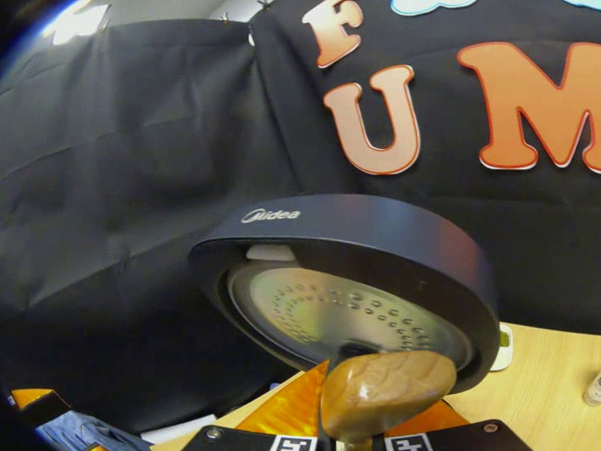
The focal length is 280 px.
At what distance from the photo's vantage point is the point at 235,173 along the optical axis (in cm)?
85.4

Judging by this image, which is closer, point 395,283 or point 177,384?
point 395,283

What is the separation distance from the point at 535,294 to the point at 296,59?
1013 mm

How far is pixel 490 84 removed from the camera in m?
0.35

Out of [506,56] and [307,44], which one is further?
[307,44]

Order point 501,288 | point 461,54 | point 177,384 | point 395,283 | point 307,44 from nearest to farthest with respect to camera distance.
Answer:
point 395,283, point 461,54, point 501,288, point 307,44, point 177,384

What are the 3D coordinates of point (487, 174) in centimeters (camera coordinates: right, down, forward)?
(35.5, -12.1, 42.8)

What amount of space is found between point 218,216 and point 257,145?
30.0 centimetres

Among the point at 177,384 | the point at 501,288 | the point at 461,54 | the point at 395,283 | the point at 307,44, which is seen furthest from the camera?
the point at 177,384

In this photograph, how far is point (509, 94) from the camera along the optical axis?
0.33 meters

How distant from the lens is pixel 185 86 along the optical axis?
30.98 inches

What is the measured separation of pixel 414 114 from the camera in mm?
511

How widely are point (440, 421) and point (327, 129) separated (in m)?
0.81

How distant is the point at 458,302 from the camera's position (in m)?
0.09

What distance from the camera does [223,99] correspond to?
80.4cm

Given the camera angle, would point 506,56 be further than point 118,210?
No

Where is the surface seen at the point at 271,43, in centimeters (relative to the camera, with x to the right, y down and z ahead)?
(-13.6, -70.8, 73.8)

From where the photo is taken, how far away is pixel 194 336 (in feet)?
3.06

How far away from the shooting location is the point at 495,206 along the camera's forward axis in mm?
438

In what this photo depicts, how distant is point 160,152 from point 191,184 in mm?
171

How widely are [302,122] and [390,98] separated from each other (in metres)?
0.33

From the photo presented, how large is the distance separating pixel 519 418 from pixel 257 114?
44.66 inches

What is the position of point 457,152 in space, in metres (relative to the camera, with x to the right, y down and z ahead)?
(0.308, -0.173, 0.463)
